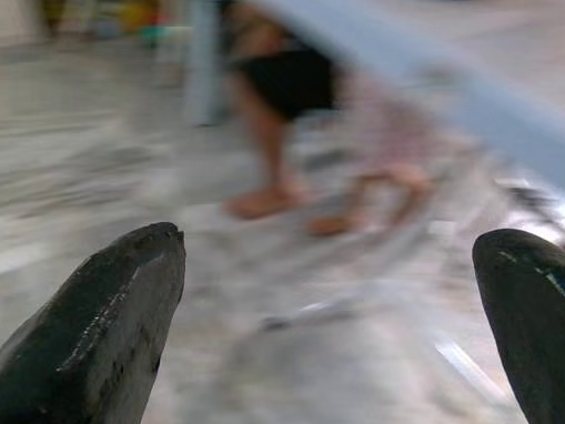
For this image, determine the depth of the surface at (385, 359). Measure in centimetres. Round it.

Roughly 94 cm from the viewpoint.

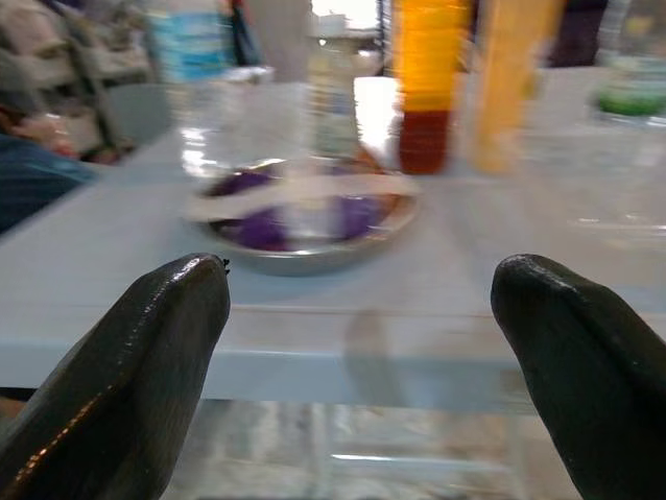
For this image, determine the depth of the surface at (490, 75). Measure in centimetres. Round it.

Roughly 36 cm from the viewpoint.

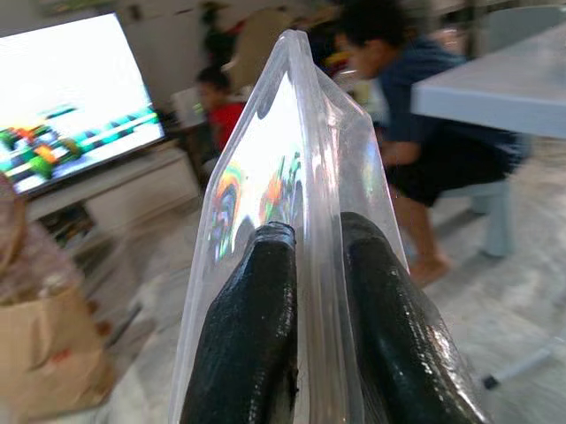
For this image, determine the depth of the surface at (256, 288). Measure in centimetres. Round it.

Roughly 6 cm from the viewpoint.

